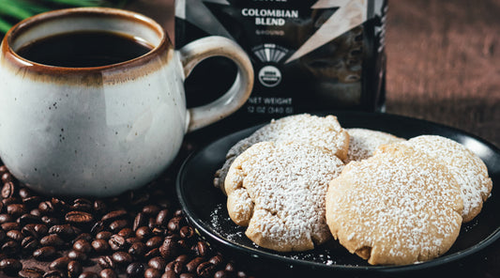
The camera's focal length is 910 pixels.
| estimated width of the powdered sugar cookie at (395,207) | 0.063 meters |
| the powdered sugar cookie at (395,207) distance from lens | 0.425 meters |
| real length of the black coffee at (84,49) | 0.074 meters |
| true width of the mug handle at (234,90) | 0.038 meters |
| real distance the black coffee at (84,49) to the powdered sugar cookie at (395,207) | 0.196 meters |
